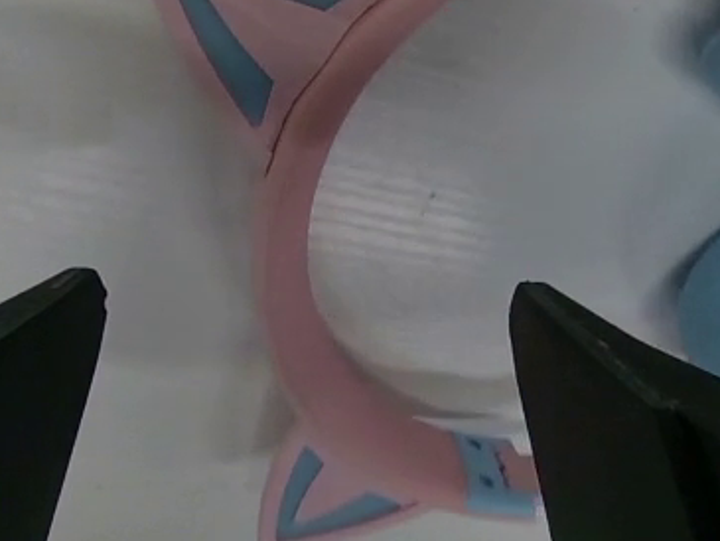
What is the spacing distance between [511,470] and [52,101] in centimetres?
16.5

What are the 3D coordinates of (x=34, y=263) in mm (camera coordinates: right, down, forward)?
(-80, -2, 188)

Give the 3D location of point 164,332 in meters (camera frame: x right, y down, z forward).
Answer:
(-0.053, 0.016, 0.209)

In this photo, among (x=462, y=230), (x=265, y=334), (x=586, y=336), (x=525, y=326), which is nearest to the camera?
(x=586, y=336)

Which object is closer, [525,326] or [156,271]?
[525,326]

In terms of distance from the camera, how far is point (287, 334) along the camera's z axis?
194mm

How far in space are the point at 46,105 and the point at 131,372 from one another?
0.079m

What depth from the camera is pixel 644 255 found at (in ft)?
0.789

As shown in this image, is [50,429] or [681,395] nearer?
[681,395]

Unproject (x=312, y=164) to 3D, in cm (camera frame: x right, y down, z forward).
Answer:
(-1.0, -2.3, 16.8)

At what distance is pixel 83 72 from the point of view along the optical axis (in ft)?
0.547

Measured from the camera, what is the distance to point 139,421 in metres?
0.223

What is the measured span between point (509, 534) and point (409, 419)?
0.297 ft

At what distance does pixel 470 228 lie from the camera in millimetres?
217

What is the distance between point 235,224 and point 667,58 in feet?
0.403

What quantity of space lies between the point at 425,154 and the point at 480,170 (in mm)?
17

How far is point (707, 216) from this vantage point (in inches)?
9.41

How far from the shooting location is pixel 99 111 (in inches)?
6.79

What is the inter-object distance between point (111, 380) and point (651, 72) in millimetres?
168

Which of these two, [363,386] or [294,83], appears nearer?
[294,83]

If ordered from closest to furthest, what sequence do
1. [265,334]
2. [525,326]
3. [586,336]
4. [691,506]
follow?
1. [691,506]
2. [586,336]
3. [525,326]
4. [265,334]

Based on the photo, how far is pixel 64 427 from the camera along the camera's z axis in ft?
0.430

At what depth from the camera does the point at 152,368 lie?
8.42 inches
